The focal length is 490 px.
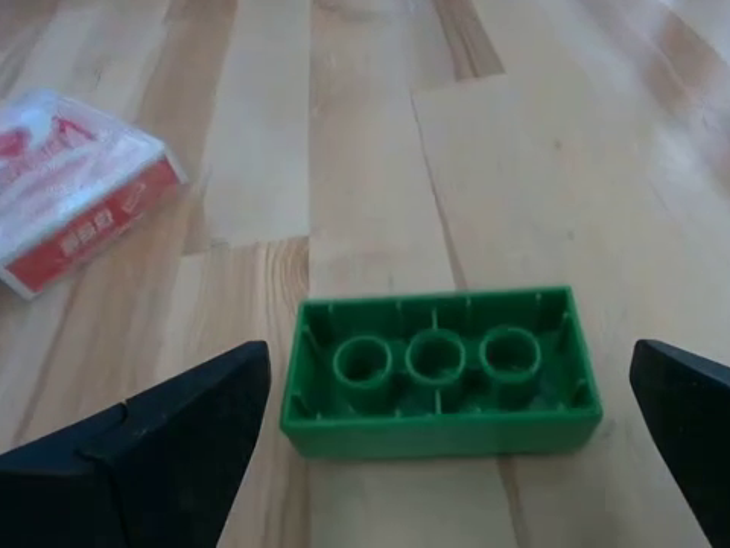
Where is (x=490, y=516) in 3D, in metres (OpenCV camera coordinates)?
(0.027, 0.052, 0.103)

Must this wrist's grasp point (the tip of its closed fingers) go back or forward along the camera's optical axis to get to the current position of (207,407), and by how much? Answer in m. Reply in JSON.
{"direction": "back", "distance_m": 0.025}

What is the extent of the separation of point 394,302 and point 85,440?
0.217 feet

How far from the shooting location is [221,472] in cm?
8.8

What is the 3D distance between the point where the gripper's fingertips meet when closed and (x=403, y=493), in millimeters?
32

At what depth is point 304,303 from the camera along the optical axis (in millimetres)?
118

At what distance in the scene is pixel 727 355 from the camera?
4.53 inches

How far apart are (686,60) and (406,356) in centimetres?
19.2

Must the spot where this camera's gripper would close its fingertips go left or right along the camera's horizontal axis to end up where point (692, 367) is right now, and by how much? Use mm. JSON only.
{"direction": "right", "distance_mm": 39}

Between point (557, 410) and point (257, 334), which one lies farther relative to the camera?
point (257, 334)

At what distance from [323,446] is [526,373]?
0.05 meters

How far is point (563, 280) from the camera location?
0.14m

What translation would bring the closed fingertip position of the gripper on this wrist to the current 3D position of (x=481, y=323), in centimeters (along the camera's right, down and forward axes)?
(0.7, -0.8, 0.7)

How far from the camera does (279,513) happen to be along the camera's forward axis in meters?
0.11

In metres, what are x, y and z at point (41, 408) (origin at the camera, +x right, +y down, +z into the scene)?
(-0.087, 0.037, 0.141)

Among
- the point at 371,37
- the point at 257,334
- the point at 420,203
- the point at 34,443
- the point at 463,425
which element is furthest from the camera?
the point at 371,37

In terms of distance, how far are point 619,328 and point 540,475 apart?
46 millimetres

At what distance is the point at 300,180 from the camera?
186 mm

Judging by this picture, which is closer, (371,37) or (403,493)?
(403,493)

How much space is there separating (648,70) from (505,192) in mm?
98

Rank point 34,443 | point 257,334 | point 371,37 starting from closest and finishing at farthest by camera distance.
point 34,443 < point 257,334 < point 371,37

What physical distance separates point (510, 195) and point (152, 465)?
0.436ft

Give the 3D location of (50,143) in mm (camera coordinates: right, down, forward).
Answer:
(-115, -48, 192)

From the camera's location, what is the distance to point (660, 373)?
9.1 cm

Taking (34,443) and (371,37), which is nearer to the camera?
(34,443)

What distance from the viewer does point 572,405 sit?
10.0 centimetres

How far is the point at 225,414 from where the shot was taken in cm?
8.9
